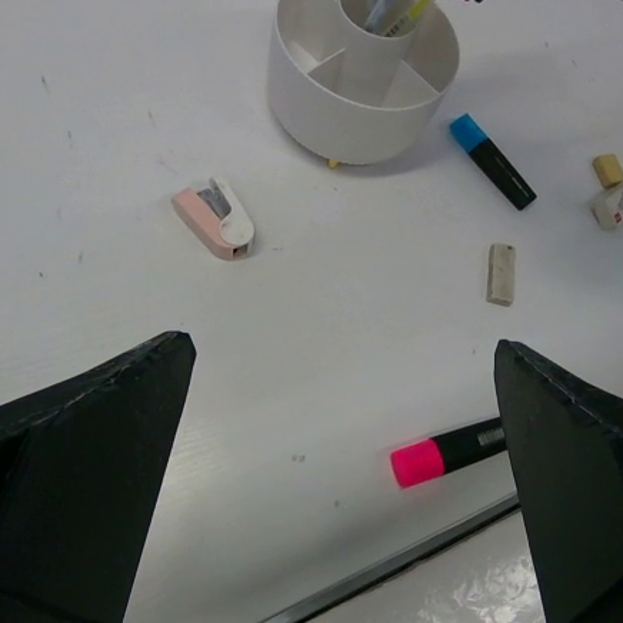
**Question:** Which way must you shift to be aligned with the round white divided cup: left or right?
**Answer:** left

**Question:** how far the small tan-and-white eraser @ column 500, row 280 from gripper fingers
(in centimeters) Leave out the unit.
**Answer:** 35.4

